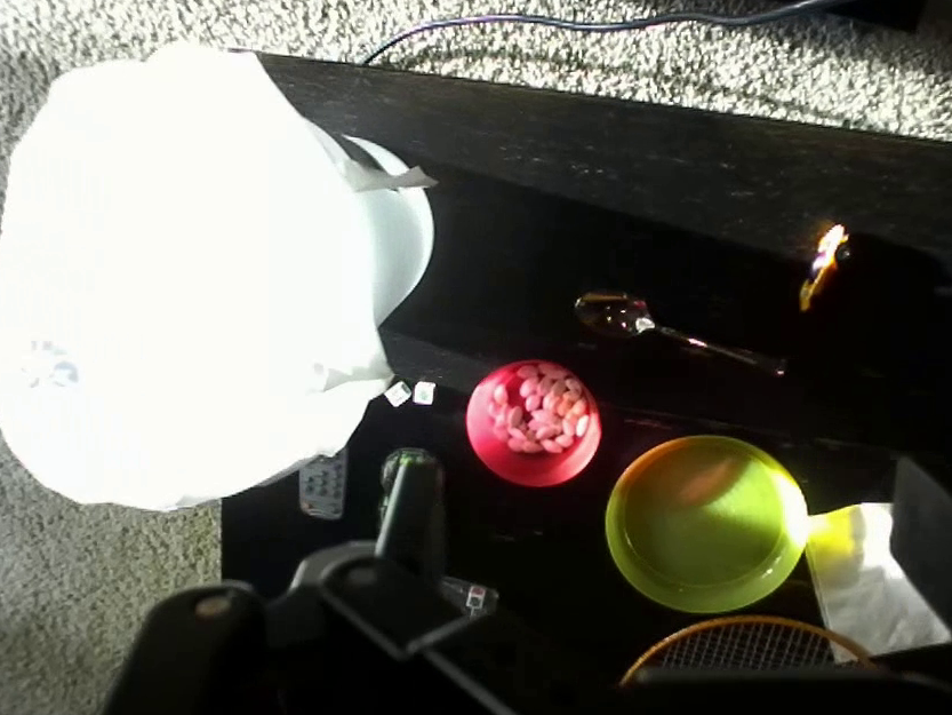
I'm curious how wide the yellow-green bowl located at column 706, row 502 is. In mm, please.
192 mm
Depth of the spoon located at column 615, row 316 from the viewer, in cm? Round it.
77 cm
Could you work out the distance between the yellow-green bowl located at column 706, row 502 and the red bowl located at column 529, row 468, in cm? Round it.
18 cm
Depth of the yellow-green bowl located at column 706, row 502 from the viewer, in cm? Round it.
81 cm
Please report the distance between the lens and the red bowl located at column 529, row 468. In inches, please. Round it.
31 in
